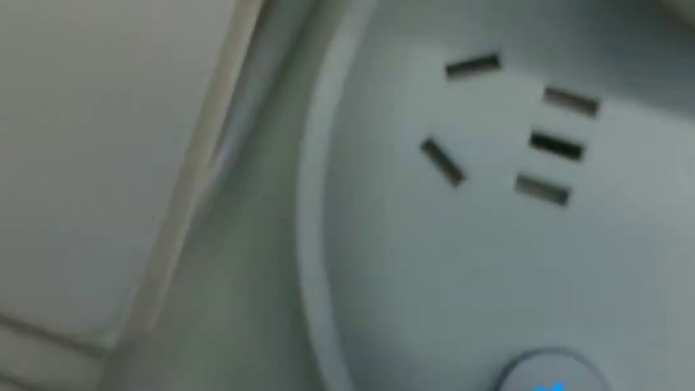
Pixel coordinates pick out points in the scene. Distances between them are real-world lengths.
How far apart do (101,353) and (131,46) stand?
0.134 ft

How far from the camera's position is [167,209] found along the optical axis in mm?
158

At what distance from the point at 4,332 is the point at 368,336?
49 millimetres

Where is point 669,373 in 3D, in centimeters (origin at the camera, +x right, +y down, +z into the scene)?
(4.3, 2.4, 15.3)

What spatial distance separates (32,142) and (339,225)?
4.2 centimetres

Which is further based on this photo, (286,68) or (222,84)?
(286,68)

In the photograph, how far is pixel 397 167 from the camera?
16.2cm

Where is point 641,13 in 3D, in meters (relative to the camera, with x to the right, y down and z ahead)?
(0.040, -0.025, 0.159)

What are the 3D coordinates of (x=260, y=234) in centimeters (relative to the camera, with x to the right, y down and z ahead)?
(-1.4, 0.6, 19.3)

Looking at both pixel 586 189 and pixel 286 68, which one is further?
pixel 286 68

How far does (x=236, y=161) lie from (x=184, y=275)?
0.022 meters

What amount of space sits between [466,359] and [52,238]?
0.189 feet

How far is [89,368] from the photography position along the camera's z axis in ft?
0.529

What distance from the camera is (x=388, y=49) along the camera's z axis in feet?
0.540

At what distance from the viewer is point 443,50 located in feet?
0.534

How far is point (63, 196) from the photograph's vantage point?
160 millimetres

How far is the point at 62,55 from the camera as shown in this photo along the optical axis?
6.40 inches

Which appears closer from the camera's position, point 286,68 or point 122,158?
point 122,158

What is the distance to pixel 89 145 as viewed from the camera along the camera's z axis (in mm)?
160

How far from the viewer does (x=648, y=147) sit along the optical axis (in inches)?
6.16

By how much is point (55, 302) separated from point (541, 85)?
0.071 meters
